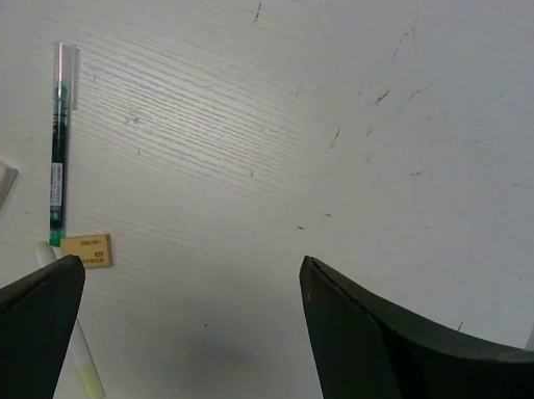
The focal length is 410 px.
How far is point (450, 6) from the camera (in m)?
0.286
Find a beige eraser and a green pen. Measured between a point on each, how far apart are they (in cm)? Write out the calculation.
Beige eraser: at (91, 247), depth ~ 28.2 cm
Green pen: at (66, 53), depth ~ 28.4 cm
Difference across the image ~ 13.8 cm
Depth difference = 28.4 - 28.2 = 0.2 cm
Distance = sqrt(difference across the image**2 + depth difference**2) = sqrt(13.8**2 + 0.2**2) = 13.8 cm
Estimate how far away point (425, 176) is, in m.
0.293
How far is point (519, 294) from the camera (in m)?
0.299
